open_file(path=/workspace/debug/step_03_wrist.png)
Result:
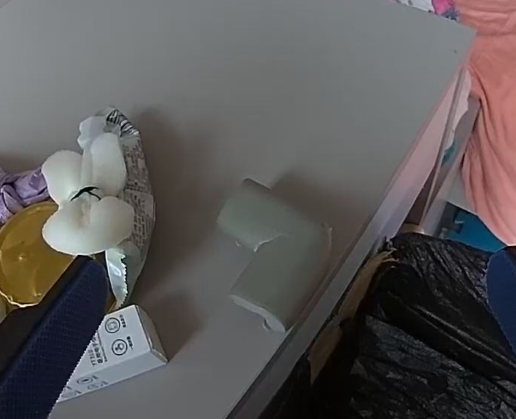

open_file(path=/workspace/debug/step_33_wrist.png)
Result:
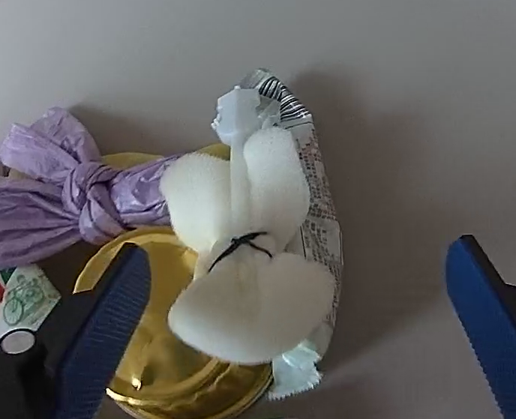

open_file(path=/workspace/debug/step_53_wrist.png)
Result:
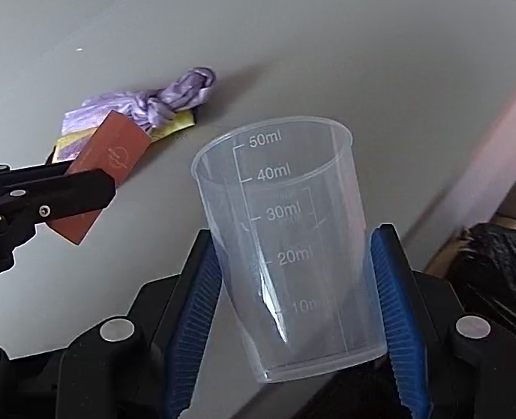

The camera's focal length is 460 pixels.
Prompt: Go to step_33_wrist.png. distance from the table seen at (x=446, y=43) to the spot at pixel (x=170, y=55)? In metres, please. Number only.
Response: 0.161

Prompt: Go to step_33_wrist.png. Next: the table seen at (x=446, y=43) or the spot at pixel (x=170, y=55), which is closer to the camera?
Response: table seen at (x=446, y=43)

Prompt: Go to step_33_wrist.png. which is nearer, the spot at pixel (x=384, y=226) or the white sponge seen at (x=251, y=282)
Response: white sponge seen at (x=251, y=282)

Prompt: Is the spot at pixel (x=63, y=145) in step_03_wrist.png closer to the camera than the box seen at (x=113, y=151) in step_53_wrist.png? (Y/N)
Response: N.

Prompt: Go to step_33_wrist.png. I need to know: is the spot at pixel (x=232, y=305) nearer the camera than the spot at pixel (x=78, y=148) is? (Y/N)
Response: Y.

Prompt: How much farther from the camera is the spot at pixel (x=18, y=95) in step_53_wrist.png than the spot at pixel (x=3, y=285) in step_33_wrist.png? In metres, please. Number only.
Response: 0.316

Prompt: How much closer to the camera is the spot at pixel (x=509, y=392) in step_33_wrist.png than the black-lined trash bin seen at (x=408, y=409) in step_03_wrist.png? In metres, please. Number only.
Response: 0.365

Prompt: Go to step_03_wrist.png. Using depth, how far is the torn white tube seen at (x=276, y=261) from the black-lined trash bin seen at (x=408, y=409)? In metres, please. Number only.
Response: 0.322

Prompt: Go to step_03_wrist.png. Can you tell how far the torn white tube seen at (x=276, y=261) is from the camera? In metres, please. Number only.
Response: 0.225

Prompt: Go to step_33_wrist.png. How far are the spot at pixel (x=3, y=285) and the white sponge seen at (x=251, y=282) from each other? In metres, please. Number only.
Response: 0.122

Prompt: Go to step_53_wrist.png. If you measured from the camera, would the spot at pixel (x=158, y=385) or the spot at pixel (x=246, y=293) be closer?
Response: spot at pixel (x=158, y=385)

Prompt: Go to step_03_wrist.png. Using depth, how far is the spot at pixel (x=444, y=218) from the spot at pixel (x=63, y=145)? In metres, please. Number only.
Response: 0.956

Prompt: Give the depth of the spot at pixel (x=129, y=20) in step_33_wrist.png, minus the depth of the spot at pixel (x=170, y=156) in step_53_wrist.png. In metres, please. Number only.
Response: -0.057

